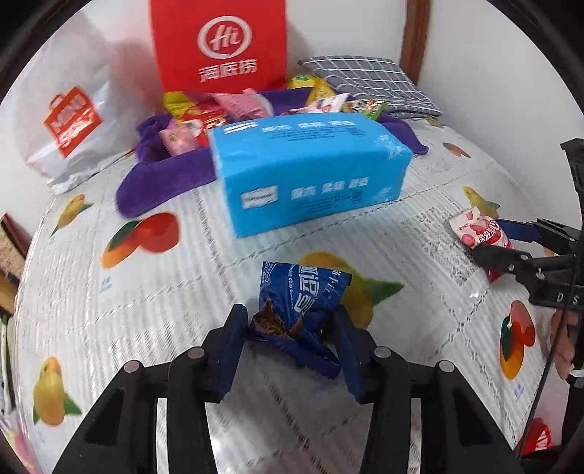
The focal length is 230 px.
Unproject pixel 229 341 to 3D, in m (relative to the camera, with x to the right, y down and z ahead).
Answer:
(-0.023, 0.036, 0.084)

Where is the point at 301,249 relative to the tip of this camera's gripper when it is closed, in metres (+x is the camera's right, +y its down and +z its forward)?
(0.010, -0.037, 0.027)

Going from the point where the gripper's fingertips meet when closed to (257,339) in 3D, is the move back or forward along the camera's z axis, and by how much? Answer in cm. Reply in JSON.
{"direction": "back", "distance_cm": 2.2}

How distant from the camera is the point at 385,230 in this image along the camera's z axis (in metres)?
0.17

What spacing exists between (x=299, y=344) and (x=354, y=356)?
1.36 inches

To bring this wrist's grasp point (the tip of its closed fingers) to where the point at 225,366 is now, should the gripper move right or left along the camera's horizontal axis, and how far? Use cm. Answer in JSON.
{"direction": "left", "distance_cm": 2.3}

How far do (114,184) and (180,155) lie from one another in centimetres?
13.7

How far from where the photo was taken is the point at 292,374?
10.5 cm

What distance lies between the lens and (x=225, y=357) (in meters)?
0.08

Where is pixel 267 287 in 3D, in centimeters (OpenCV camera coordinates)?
(-1.0, 1.8, 11.4)

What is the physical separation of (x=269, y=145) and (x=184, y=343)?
0.14m

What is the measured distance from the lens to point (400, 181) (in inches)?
6.81

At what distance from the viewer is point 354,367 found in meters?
0.07

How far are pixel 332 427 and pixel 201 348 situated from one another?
77 mm

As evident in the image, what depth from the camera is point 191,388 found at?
57 mm

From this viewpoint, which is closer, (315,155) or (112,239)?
(315,155)

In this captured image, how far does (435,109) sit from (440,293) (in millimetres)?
573

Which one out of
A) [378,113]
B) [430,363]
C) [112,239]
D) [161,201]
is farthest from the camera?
[378,113]

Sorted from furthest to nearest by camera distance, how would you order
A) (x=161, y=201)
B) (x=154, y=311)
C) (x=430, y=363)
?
(x=161, y=201), (x=154, y=311), (x=430, y=363)

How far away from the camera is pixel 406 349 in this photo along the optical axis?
0.11 m

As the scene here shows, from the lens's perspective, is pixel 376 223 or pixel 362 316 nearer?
pixel 362 316

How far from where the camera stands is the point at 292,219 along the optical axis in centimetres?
16.6

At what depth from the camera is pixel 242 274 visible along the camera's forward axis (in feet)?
0.48

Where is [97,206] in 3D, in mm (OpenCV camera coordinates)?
(-233, -58, 198)

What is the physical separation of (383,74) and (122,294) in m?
0.68

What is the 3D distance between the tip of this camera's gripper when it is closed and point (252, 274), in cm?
3.4

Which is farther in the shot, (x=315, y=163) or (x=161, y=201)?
(x=161, y=201)
